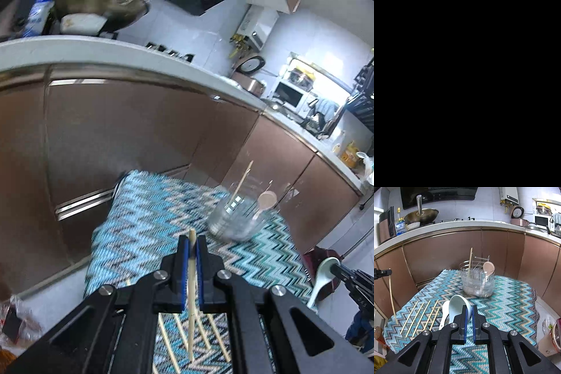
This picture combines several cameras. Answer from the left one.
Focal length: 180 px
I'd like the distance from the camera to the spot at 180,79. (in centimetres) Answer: 39.7 cm
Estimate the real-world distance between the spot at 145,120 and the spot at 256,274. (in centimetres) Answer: 48.0 cm
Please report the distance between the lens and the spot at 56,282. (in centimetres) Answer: 51.0 cm
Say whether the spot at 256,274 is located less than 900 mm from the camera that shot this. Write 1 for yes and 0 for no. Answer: 1
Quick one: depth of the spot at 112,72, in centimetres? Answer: 26.0 cm
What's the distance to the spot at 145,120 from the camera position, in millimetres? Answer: 422 mm
